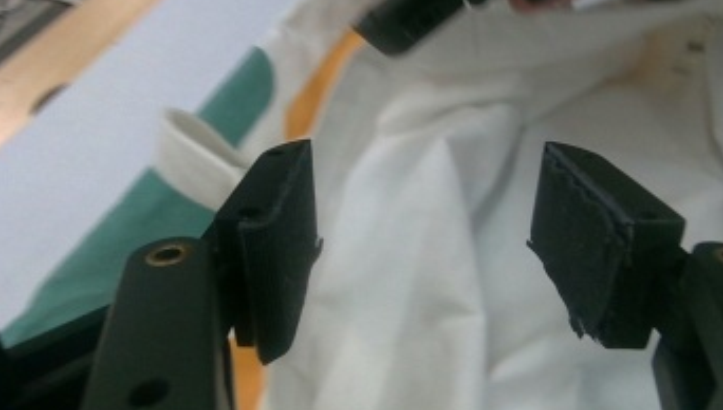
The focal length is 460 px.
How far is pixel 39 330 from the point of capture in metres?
0.19

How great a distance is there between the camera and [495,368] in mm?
171

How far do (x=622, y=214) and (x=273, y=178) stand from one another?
0.216 ft

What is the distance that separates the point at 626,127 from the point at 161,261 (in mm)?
229

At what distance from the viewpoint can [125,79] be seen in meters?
0.34

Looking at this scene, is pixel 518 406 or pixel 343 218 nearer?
pixel 518 406

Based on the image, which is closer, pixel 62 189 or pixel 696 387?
pixel 696 387

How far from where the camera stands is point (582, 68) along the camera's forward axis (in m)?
0.23

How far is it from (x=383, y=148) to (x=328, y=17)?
0.10 metres

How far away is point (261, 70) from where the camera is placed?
263mm

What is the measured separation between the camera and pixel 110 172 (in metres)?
0.29

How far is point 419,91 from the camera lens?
23.8 centimetres

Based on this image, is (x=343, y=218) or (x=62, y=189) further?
(x=62, y=189)

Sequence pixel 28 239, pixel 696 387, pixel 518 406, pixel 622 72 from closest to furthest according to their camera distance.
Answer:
pixel 696 387 → pixel 518 406 → pixel 622 72 → pixel 28 239

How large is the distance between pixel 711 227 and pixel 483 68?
12.8 centimetres

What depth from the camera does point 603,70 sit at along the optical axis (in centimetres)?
23.7

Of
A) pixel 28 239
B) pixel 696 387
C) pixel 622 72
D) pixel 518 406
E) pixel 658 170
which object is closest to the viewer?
pixel 696 387

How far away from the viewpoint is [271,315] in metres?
0.09

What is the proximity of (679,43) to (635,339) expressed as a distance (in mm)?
219

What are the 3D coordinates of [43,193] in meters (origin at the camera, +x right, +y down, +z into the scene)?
(-0.191, -0.007, 0.291)

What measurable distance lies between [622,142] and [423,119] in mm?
101

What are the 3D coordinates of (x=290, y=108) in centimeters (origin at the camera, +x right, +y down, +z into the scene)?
(-3.8, -5.3, 25.9)

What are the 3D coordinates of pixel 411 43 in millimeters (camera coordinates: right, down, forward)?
(20, -64, 182)
